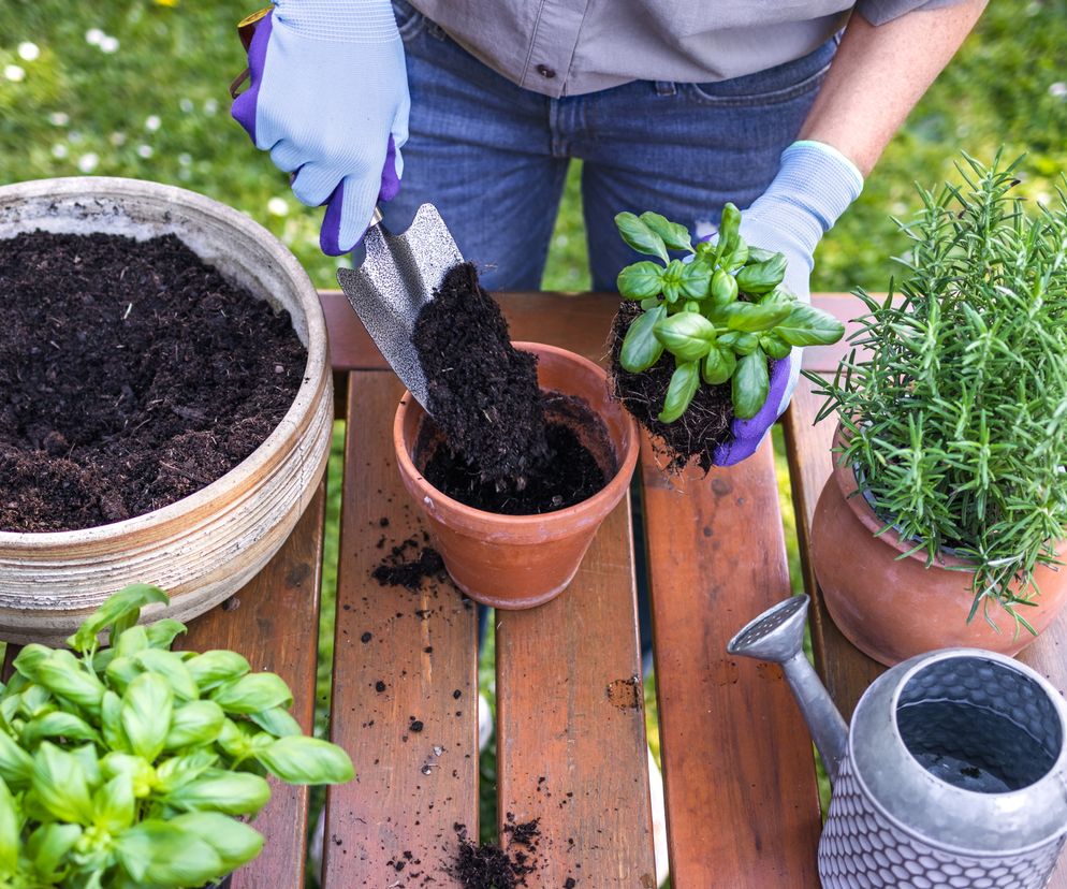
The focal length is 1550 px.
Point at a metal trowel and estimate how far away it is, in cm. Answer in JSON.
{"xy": [399, 288], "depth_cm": 90.9}
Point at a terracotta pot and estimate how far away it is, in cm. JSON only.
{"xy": [522, 540], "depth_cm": 83.5}
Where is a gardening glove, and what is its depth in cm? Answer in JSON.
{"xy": [795, 238], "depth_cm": 92.5}
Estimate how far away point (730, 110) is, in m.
1.018
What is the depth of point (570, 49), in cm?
94.4
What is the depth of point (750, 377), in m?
0.798
